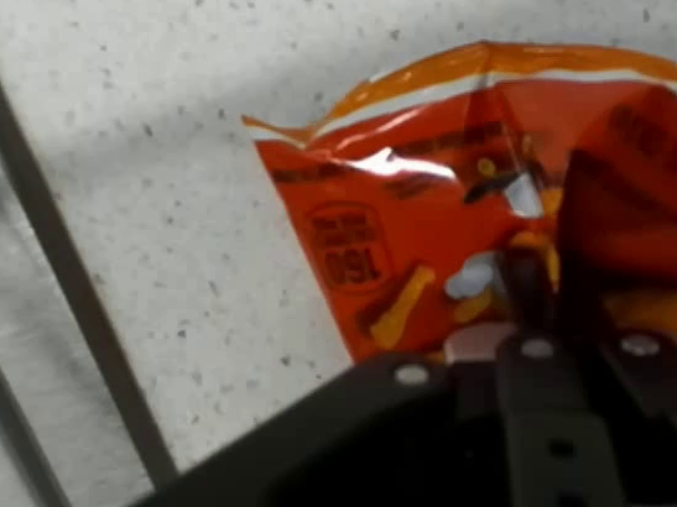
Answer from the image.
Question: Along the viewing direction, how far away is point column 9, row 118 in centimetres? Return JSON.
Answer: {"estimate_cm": 20.4}

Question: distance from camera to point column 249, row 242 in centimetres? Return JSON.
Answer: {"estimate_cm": 22.1}

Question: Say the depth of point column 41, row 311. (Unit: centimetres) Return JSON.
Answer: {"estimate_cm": 22.0}

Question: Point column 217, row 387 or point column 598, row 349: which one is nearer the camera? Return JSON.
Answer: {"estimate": "point column 598, row 349"}

